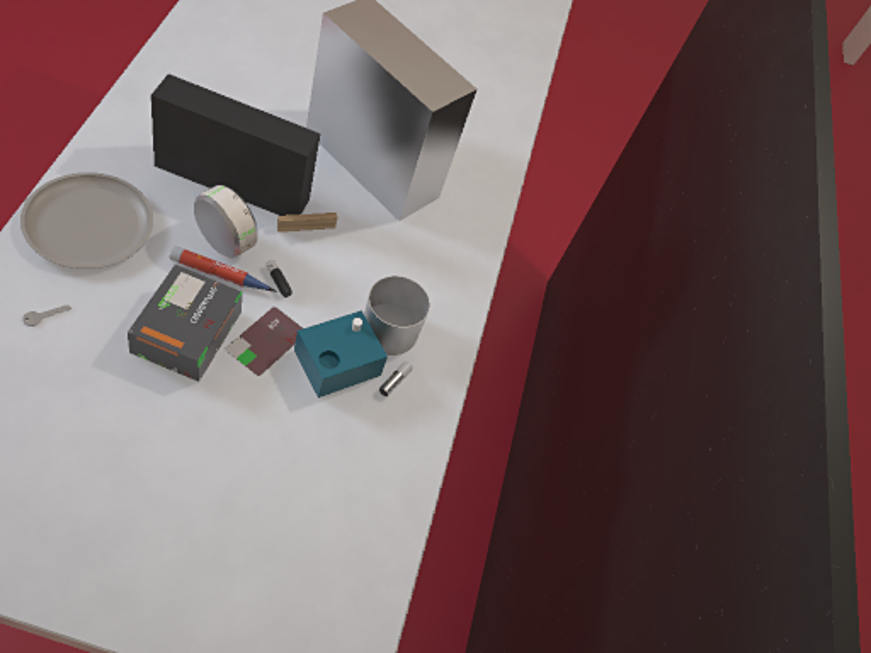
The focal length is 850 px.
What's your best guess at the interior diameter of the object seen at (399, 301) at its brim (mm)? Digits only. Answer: 72
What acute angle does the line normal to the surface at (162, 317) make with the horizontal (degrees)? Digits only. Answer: 90
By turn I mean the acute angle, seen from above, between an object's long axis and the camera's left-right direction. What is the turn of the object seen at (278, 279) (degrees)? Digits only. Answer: 59
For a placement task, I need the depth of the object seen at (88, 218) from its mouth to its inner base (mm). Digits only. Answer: 10
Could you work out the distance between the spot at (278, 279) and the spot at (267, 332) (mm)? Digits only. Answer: 71
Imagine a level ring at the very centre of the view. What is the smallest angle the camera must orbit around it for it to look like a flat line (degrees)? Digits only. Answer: 54
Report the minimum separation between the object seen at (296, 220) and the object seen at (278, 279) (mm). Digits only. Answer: 53
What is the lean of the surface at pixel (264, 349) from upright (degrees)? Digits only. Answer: 90
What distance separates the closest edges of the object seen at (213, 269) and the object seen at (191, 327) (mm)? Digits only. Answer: 28
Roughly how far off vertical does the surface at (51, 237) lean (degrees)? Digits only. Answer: 89
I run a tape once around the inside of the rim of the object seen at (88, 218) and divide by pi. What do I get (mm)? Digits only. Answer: 140
